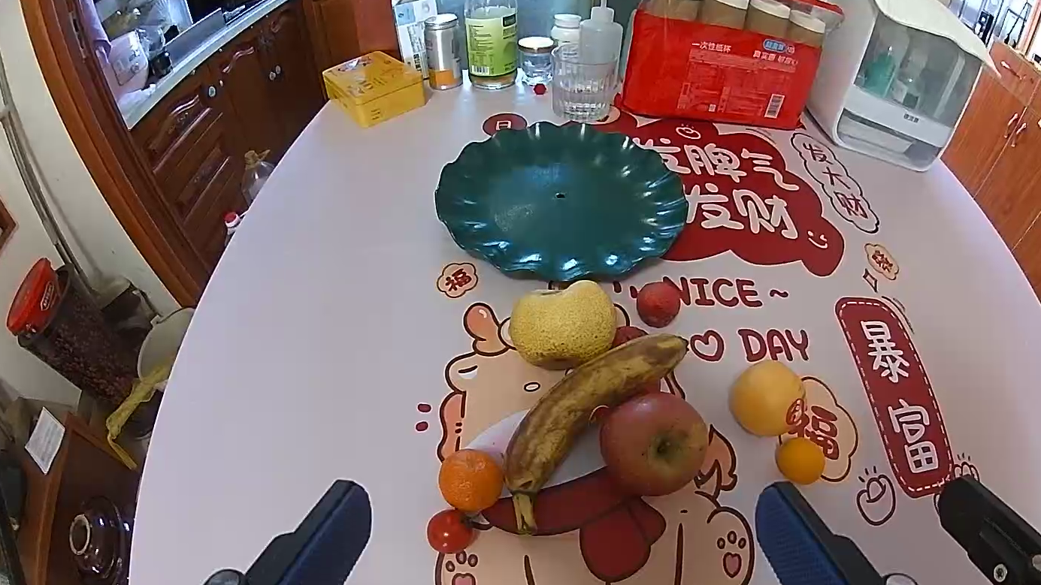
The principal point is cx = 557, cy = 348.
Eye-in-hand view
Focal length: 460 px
Q: Find the apple in the camera frame (x forward, y right, z down) and report its coordinates in cm.
A: (26.0, 5.6, 5.1)
Q: Where would the pear be in the camera's coordinate system (x forward, y right, z down)? Give x, y, z in cm.
A: (29.4, 0.2, -2.0)
Q: Estimate the offset from the camera to the banana in cm, expressed along x forward, y right, z down.
A: (28.6, 1.9, 3.2)
